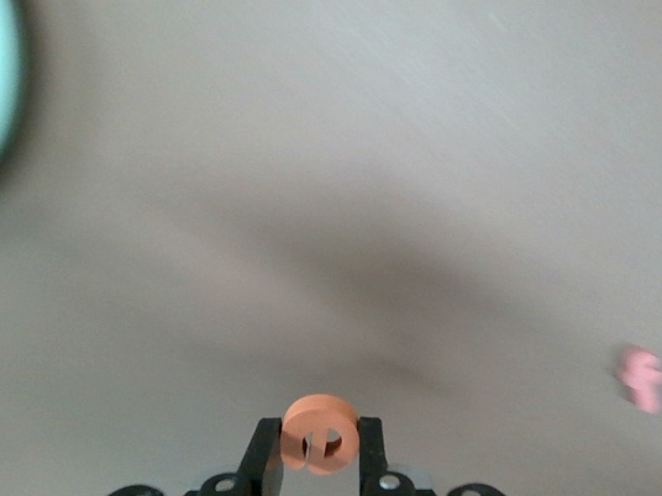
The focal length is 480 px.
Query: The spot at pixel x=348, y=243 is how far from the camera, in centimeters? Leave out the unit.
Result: 24.8
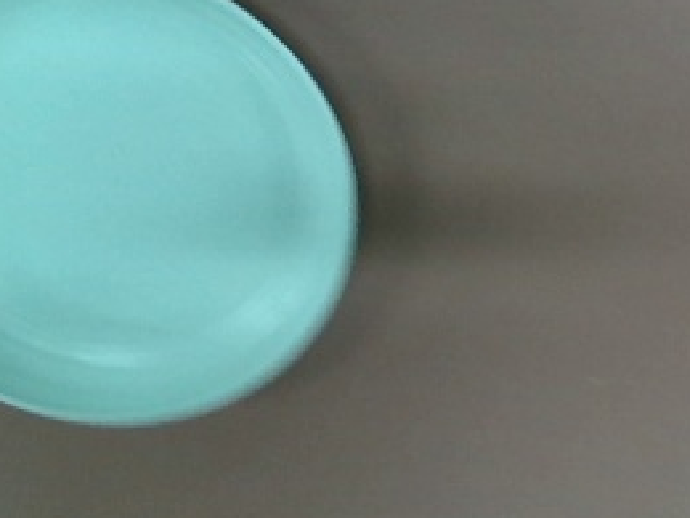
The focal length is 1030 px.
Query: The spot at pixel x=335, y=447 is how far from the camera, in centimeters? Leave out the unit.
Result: 49.6
